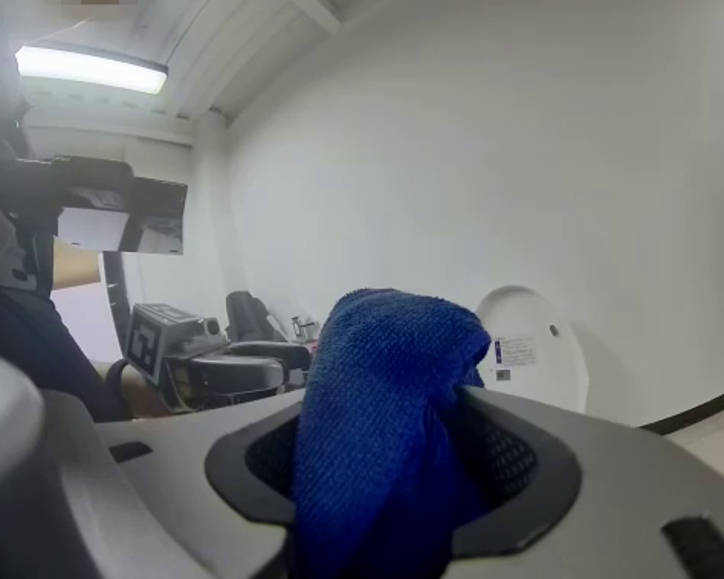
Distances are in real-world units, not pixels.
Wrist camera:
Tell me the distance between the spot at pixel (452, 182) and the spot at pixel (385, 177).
35.0 cm.
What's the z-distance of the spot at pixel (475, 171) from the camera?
85.8 cm.
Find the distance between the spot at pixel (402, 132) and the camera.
100.0 cm.
